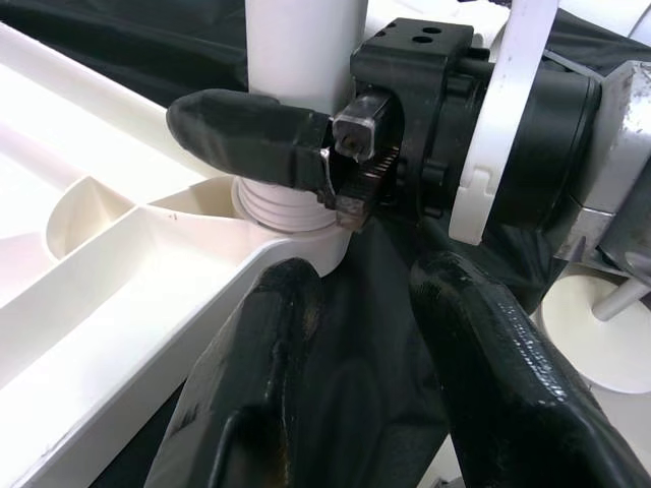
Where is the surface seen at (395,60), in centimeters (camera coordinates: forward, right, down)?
(10.5, 1.7, -4.6)

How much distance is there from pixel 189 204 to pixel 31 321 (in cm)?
7.3

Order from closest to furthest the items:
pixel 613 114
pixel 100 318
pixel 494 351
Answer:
1. pixel 494 351
2. pixel 613 114
3. pixel 100 318

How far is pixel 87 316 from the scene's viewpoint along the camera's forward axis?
0.16 meters

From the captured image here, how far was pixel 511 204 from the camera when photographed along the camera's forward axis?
0.11m

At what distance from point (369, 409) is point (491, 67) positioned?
5.44 inches

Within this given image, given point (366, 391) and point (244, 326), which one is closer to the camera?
point (244, 326)

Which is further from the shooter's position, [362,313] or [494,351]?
[362,313]

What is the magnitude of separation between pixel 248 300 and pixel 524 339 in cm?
4.6

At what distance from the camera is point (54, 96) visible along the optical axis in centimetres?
21.6

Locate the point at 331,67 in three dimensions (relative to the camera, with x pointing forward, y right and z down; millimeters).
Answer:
(126, 0, -54)

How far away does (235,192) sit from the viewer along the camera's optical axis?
0.528ft

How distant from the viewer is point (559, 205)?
0.11 meters

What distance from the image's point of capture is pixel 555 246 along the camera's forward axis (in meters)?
0.11

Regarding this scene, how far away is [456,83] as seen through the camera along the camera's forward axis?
10.4 cm

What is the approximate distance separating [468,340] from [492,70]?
0.07 metres

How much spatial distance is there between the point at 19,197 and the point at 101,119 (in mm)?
53

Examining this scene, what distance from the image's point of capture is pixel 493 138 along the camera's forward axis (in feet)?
0.32

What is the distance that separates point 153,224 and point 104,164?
0.159ft

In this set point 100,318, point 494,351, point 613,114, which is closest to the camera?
point 494,351

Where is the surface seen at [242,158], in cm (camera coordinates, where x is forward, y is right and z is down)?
(12.3, -2.6, -2.5)

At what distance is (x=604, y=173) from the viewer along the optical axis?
0.301 ft

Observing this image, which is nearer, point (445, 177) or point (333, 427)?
point (445, 177)
